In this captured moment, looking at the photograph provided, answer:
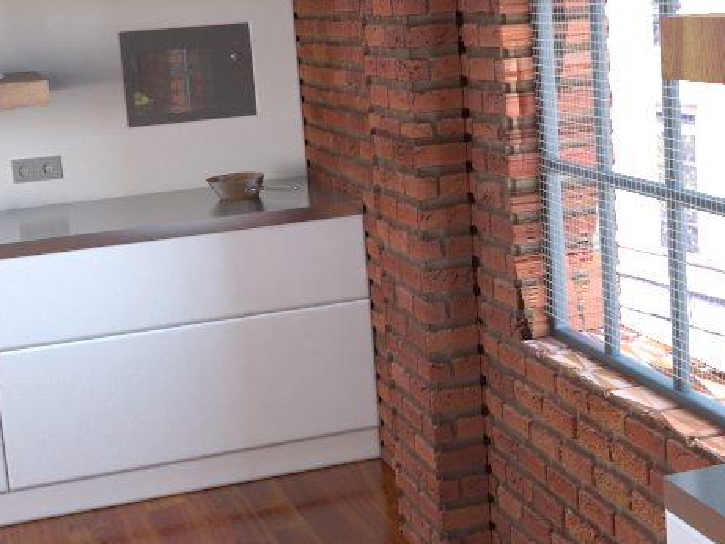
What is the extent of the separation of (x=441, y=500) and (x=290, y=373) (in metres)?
1.01

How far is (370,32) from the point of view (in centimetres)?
360

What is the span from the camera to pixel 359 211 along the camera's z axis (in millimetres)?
4406

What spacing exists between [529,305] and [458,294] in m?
0.30

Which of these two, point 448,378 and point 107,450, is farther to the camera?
point 107,450

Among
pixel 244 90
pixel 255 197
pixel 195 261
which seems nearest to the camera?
pixel 195 261

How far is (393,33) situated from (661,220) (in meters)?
5.16

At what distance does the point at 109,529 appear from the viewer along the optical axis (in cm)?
419

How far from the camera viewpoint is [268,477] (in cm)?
450

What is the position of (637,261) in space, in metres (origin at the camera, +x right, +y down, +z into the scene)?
(1.72, -0.06, 8.56)

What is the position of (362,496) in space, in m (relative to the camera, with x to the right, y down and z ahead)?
(0.00, 0.69, 4.27)

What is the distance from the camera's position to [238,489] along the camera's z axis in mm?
4422

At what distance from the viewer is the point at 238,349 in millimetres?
4378

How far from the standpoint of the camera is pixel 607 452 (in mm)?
2857

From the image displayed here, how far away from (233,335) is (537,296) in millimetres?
1403

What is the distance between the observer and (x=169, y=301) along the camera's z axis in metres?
4.29

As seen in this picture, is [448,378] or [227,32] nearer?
[448,378]

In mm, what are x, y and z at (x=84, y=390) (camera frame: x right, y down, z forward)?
(-842, 359, 4266)

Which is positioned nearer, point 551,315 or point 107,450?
point 551,315

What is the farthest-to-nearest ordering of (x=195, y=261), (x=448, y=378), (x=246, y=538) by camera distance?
(x=195, y=261) → (x=246, y=538) → (x=448, y=378)

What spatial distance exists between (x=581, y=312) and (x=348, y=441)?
1.68m

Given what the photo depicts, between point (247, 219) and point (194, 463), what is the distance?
0.79m

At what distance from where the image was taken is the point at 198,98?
4.92 metres
